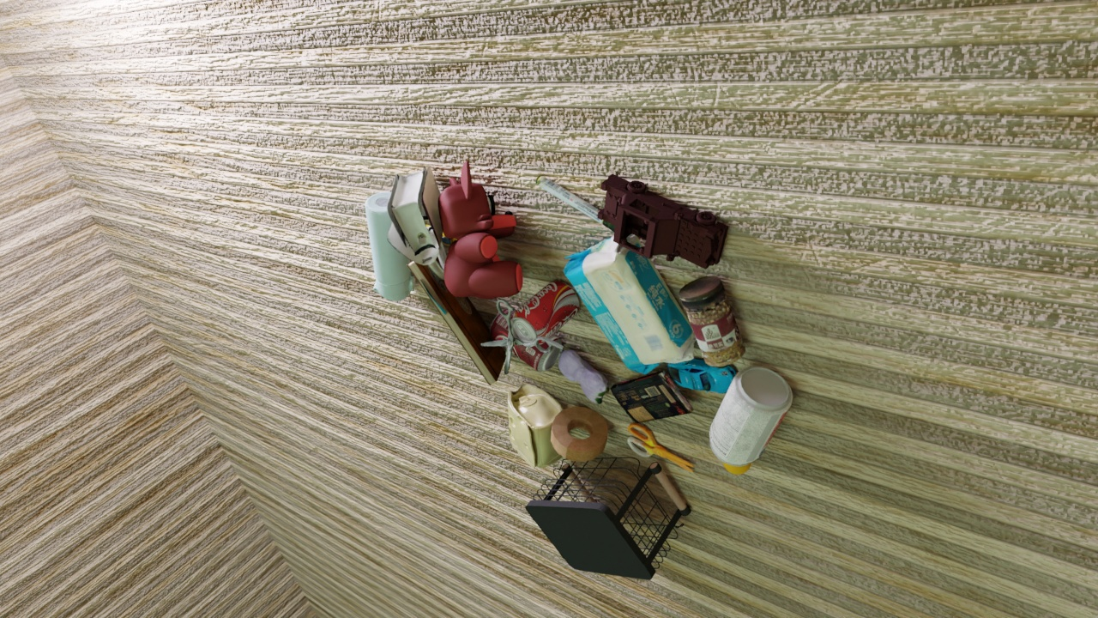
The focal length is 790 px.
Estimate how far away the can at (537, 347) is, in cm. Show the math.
Edge pixels: (495, 316), (557, 361)
True span ≈ 12.5 cm
Apparent span = sqrt((557 - 495)^2 + (361 - 316)^2) = 77 px
Depth = focal length * true span / apparent span = 790 * 12.5 / 77 = 128.2 cm
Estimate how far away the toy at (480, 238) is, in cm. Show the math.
Edge pixels: (467, 162), (478, 298)
True span ≈ 20.4 cm
Apparent span = sqrt((478 - 467)^2 + (298 - 162)^2) = 136 px
Depth = focal length * true span / apparent span = 790 * 20.4 / 136 = 118.5 cm
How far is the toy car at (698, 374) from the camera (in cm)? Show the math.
Edge pixels: (668, 367), (732, 379)
True span ≈ 9.2 cm
Apparent span = sqrt((732 - 668)^2 + (379 - 367)^2) = 65 px
Depth = focal length * true span / apparent span = 790 * 9.2 / 65 = 111.8 cm
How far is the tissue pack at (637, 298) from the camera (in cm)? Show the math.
Edge pixels: (597, 242), (677, 363)
True span ≈ 20.0 cm
Apparent span = sqrt((677 - 597)^2 + (363 - 242)^2) = 145 px
Depth = focal length * true span / apparent span = 790 * 20.0 / 145 = 109.0 cm
